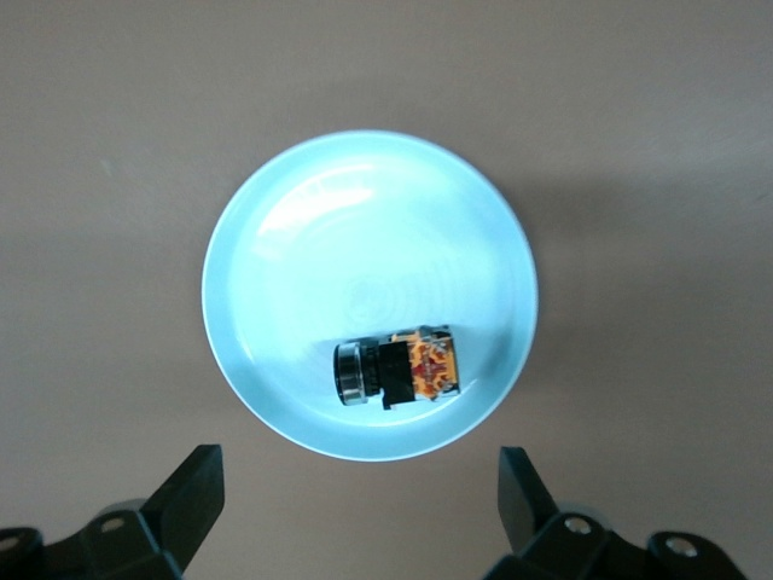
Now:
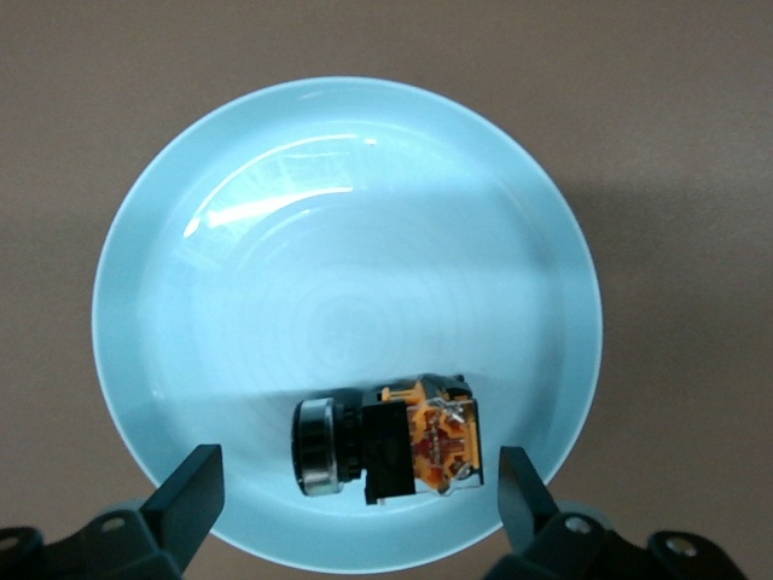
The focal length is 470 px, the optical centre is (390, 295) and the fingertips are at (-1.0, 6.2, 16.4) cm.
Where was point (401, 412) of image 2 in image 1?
[404, 347]
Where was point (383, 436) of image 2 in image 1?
[393, 363]
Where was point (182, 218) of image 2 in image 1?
[255, 226]
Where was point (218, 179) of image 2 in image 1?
[277, 199]
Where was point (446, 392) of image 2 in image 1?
[434, 333]
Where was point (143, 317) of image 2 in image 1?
[233, 294]
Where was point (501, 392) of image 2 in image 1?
[474, 336]
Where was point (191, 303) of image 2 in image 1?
[263, 283]
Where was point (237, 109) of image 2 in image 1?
[288, 156]
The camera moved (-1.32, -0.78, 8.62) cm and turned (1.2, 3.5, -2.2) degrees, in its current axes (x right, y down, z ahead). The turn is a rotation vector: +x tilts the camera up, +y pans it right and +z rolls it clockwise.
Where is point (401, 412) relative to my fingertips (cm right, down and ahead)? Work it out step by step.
In image 1: (404, 347)
Lens distortion: small
With the camera's turn undone = (404, 347) rotated by (-1.2, -3.5, 2.2) degrees = (373, 357)
Shift in y = 357 - 412 = -55 px
Pixels from centre = 357 - 295 = 62 px
Depth = (focal length * move down - pixels from centre * move ahead) / shift = (470 * (-0.78) - 62 * 8.62) / (-55) = (-366.6 - 534.44) / (-55) = -901.04 / (-55) = 16.4 cm
Right of the camera = (x - centre x) * depth / focal length = (401 - 390) * 16.4 / 470 = 0.4 cm
Down from the camera = (y - centre y) * depth / focal length = (412 - 295) * 16.4 / 470 = 4.1 cm
From the fingertips = (right, down, depth) - fingertips = (0.4, 4.1, 16.4) - (-1.0, 6.2, 16.4) = (1.4, -2.1, 0.0) cm
Between the fingers? no
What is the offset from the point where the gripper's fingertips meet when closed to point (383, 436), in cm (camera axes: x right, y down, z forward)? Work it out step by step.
In image 1: (393, 363)
Lens distortion: small
With the camera's turn undone = (393, 363) rotated by (-1.2, -3.5, 2.2) degrees = (361, 373)
Shift in y = 373 - 436 = -63 px
Pixels from centre = 373 - 295 = 78 px
Depth = (focal length * move down - pixels from centre * move ahead) / shift = (470 * (-0.78) - 78 * 8.62) / (-63) = (-366.6 - 672.36) / (-63) = -1038.96 / (-63) = 16.5 cm
Right of the camera = (x - centre x) * depth / focal length = (383 - 390) * 16.5 / 470 = -0.2 cm
Down from the camera = (y - centre y) * depth / focal length = (436 - 295) * 16.5 / 470 = 5.0 cm
From the fingertips = (right, down, depth) - fingertips = (-0.2, 5.0, 16.5) - (-1.0, 6.2, 16.4) = (0.8, -1.2, 0.1) cm
Between the fingers? maybe
